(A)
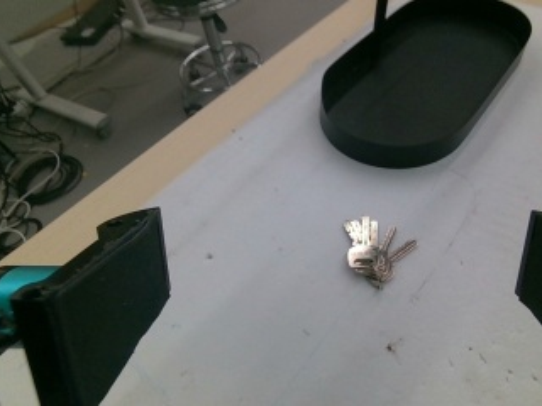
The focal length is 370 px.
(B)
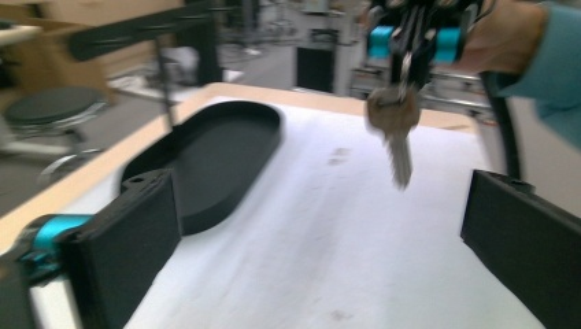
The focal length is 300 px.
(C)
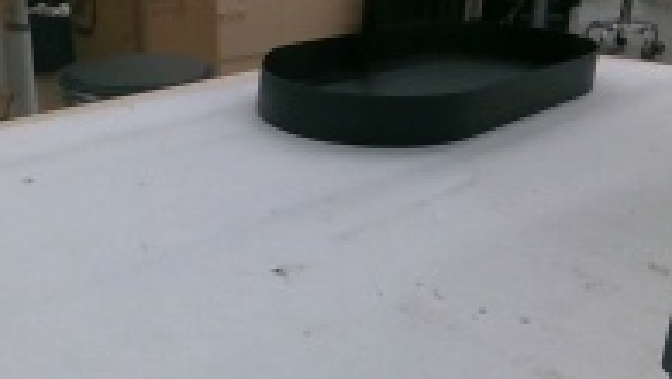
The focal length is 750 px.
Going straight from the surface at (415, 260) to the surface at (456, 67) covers 14.2 in.
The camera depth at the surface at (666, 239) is 13.3 in.
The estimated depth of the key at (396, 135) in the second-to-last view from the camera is 4.9 in.
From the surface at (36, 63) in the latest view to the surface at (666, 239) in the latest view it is 92.4 in.
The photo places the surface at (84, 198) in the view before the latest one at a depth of 14.6 in.
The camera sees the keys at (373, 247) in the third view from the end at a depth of 11.3 in.
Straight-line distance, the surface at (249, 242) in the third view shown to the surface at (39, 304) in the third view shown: 3.6 in.
